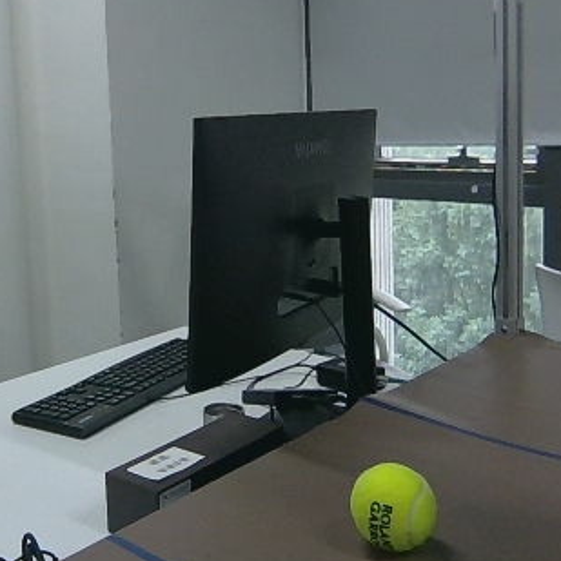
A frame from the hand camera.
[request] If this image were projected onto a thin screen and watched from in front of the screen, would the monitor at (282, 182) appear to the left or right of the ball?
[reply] left
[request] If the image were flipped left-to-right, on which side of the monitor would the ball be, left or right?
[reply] left
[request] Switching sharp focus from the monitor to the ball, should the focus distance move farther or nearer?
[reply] nearer
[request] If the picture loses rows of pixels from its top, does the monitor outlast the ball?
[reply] no
